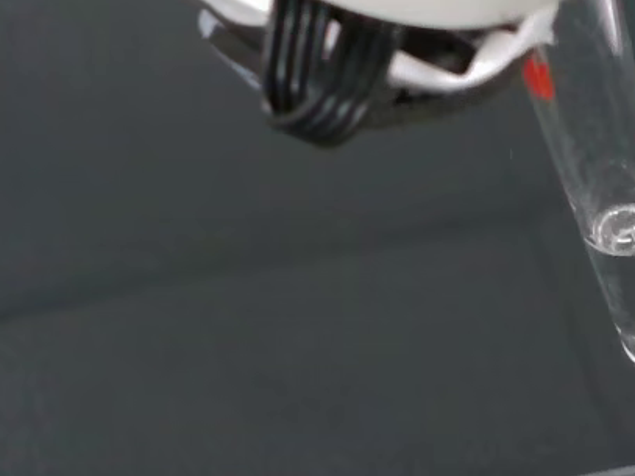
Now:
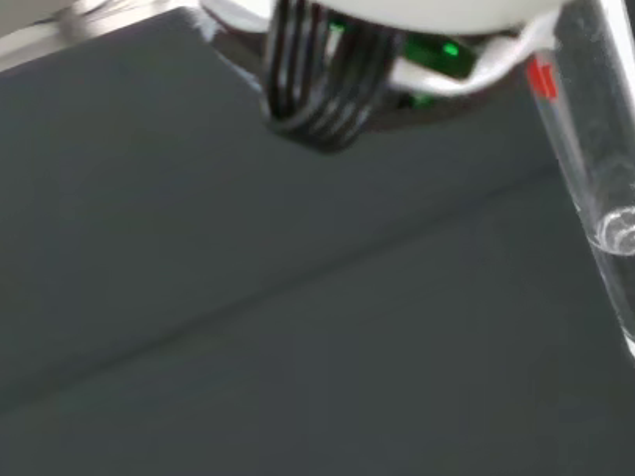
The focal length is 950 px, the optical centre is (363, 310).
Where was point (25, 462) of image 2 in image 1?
[295, 321]
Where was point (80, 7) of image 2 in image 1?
out of view
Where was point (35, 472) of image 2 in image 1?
[303, 332]
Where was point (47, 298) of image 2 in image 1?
[333, 163]
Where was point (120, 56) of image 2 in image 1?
out of view
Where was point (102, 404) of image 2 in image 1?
[377, 281]
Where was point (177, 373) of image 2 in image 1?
[457, 266]
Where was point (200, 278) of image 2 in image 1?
[493, 173]
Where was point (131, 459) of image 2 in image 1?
[401, 342]
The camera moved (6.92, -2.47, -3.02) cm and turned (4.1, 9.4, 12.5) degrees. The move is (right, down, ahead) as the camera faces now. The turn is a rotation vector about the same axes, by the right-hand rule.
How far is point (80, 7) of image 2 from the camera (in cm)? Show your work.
In image 1: out of view, so can't triangulate
Estimated depth ≈ 195.7 cm
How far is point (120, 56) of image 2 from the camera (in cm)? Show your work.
In image 1: out of view, so can't triangulate
Estimated depth ≈ 74.9 cm
